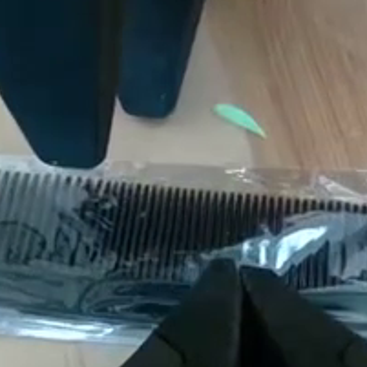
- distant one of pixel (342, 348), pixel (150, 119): Pixel (150, 119)
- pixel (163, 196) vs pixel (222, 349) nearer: Pixel (222, 349)
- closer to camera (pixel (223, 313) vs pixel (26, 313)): Pixel (223, 313)
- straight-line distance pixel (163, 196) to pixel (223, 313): 1.8 inches
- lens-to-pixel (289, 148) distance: 4.9 inches
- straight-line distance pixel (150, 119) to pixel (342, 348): 3.0 inches
